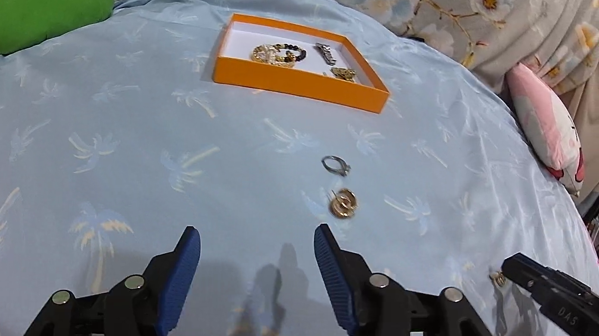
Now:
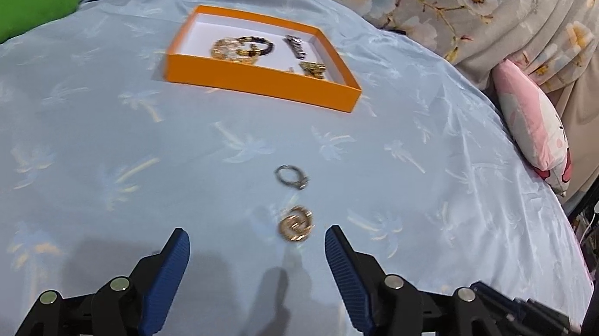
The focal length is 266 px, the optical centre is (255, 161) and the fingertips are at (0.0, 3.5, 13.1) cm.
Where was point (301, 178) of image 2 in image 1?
[344, 166]
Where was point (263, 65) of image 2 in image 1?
[301, 69]
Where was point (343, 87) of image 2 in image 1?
[373, 90]
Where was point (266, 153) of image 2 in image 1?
[312, 146]
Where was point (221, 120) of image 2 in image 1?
[269, 117]
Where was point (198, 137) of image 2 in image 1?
[251, 131]
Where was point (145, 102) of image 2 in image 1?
[198, 99]
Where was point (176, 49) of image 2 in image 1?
[221, 53]
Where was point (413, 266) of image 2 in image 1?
[440, 244]
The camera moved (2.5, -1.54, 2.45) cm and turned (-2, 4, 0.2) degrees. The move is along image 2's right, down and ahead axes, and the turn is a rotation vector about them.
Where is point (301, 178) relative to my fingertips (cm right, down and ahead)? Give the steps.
Same point in image 1: (344, 166)
Lens distortion: too large to triangulate
Estimated depth ≈ 19.5 cm
Right of the camera = (x - centre x) · depth / focal length = (301 - 255) · 19.5 / 266 = 3.4 cm
Down from the camera = (y - centre y) · depth / focal length = (178 - 161) · 19.5 / 266 = 1.2 cm
From the fingertips = (right, down, depth) - fingertips = (3.4, 1.2, 19.5) - (0.0, 3.5, 13.1) = (3.4, -2.3, 6.4) cm
Is that point where the fingertips would close? no
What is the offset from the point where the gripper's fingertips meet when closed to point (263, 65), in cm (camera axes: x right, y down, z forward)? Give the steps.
Same point in image 1: (301, 69)
Lens distortion: too large to triangulate
Estimated depth ≈ 31.8 cm
Right of the camera ≈ 0.9 cm
Down from the camera ≈ -12.0 cm
From the fingertips = (right, down, depth) - fingertips = (0.9, -12.0, 31.8) - (0.0, 3.5, 13.1) = (0.9, -15.5, 18.7) cm
Is that point where the fingertips would close? no
